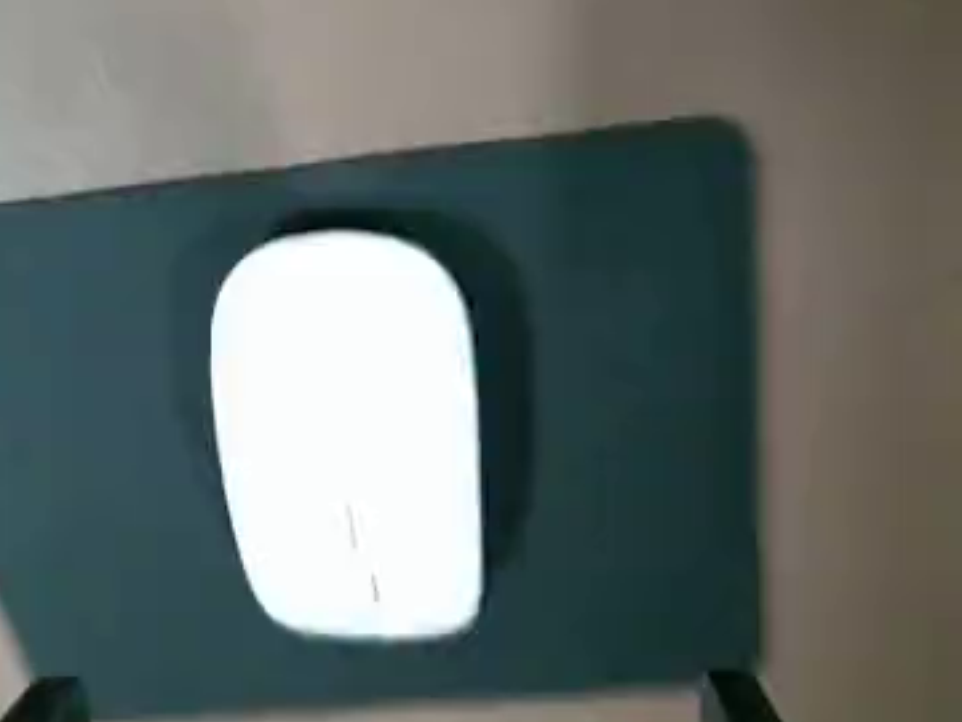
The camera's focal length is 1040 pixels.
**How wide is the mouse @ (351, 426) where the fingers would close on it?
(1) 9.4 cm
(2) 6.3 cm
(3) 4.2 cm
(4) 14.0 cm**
(2) 6.3 cm

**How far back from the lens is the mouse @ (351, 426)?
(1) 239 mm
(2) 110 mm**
(1) 239 mm

